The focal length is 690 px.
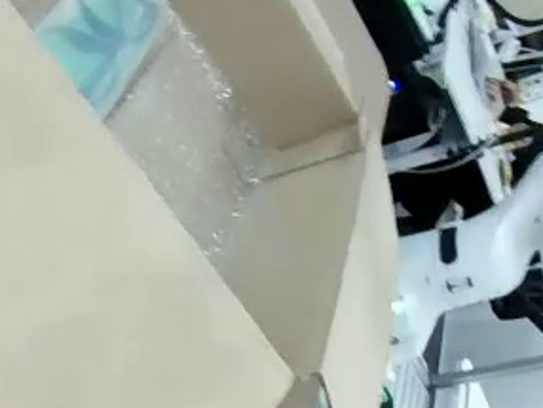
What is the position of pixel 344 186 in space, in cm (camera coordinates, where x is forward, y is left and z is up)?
(46.1, -4.9, 1.2)

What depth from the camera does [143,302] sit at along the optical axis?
270mm

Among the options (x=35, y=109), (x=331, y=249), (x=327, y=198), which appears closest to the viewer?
(x=35, y=109)

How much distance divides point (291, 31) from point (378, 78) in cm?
43.7

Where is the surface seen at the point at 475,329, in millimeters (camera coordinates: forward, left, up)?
(3397, -1059, -623)

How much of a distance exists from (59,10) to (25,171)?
0.186m

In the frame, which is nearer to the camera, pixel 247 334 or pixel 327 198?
pixel 247 334

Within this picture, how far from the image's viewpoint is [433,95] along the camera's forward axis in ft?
7.285

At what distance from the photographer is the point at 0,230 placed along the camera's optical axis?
23.0 cm

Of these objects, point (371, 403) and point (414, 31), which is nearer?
point (371, 403)

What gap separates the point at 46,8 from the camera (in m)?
0.381

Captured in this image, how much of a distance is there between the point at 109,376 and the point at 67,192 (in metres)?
0.075

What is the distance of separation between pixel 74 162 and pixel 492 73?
256.5cm

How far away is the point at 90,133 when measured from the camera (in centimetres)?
25.5

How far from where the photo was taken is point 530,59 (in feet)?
16.322

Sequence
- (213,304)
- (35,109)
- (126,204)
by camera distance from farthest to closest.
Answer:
(213,304) > (126,204) > (35,109)

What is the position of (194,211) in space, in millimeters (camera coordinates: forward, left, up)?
(452, 50, -5)

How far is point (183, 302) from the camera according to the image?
28.3cm

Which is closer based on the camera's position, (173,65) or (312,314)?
(312,314)

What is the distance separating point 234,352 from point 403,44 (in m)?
1.927

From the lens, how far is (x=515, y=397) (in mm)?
3171

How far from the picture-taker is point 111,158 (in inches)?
10.28

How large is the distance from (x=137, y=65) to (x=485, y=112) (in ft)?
6.582
